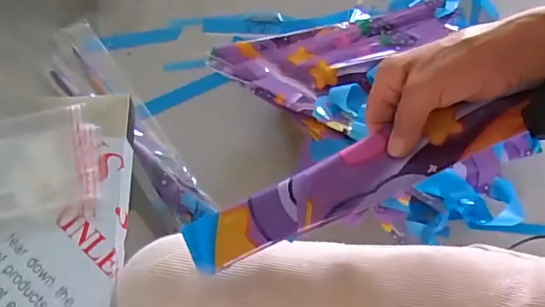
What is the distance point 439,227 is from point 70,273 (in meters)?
0.705

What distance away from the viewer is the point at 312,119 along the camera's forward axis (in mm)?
941

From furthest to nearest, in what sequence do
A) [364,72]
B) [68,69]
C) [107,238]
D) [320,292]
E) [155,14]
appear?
[155,14], [68,69], [364,72], [107,238], [320,292]

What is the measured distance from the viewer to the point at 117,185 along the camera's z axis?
50.6 centimetres

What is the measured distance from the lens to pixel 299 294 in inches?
14.98

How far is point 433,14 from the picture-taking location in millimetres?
1065

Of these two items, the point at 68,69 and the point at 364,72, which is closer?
the point at 364,72

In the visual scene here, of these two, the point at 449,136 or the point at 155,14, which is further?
the point at 155,14

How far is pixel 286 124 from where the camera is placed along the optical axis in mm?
994

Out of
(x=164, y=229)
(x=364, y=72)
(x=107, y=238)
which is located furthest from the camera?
(x=364, y=72)

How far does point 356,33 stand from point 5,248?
31.50 inches

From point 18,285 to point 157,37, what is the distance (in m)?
0.826

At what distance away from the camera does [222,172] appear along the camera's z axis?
981 millimetres

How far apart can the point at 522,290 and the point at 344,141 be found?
57.9 centimetres

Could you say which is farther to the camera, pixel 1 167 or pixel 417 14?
pixel 417 14

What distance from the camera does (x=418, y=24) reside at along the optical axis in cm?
105.5

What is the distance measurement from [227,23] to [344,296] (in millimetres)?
943

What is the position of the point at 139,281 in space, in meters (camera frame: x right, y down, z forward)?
(-0.111, 0.107, 0.408)

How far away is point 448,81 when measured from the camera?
346 mm

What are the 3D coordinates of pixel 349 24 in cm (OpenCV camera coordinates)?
(16.8, -28.1, 105.8)

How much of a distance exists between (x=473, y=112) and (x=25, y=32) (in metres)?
1.070

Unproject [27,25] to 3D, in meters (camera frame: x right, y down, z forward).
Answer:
(-0.575, -0.301, 1.138)

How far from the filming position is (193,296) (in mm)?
390
